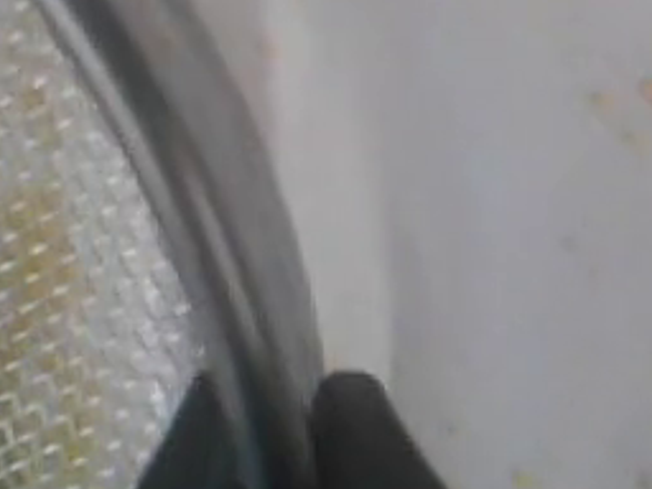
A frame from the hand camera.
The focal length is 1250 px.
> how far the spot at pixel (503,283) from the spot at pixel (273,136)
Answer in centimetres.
3.3
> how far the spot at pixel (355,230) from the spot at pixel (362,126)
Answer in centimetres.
1.3
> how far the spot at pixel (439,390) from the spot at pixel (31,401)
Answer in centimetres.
5.0
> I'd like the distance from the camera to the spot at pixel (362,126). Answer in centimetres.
15.2
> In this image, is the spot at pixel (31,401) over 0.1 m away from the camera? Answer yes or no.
Yes
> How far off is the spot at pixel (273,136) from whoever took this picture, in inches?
6.1
